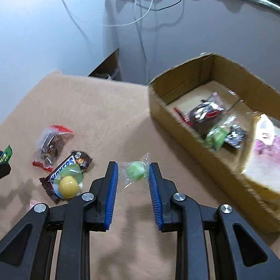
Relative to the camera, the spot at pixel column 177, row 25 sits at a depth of 0.47 m.
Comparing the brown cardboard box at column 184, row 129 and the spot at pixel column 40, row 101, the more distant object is the spot at pixel column 40, row 101.
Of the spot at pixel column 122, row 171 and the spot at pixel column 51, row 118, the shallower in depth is the spot at pixel column 122, row 171.
